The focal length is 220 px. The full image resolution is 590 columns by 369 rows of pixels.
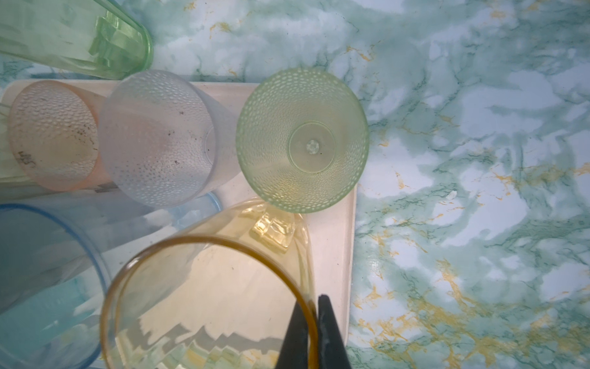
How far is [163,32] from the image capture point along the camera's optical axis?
0.764 ft

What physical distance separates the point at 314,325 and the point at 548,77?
288 mm

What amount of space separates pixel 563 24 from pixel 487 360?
31.9 cm

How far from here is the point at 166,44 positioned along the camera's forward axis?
0.234 metres

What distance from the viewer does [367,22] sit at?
203mm

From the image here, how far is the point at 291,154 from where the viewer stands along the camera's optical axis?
126mm

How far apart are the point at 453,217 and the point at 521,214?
0.211 feet

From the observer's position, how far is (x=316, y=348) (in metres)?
0.076

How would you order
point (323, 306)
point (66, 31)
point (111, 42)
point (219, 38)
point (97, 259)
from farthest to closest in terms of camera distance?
point (219, 38) > point (111, 42) > point (66, 31) > point (97, 259) > point (323, 306)

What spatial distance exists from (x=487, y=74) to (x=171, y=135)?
0.269 metres

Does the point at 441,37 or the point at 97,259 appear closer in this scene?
the point at 97,259

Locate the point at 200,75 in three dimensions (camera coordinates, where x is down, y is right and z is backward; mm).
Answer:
(-106, -97, -232)

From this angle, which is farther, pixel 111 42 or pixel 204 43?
pixel 204 43

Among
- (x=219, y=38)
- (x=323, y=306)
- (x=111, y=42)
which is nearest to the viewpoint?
(x=323, y=306)

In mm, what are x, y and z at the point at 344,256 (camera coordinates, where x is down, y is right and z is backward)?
(70, 53, -226)

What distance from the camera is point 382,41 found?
20.3 centimetres

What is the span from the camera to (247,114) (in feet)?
0.417

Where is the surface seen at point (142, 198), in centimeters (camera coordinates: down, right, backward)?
(0.8, -9.4, -14.3)

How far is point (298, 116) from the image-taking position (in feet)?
0.404

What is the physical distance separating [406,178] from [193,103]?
194 mm

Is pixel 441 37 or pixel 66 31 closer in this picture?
pixel 66 31

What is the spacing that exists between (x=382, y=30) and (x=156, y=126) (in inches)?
8.11

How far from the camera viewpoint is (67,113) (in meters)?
0.167
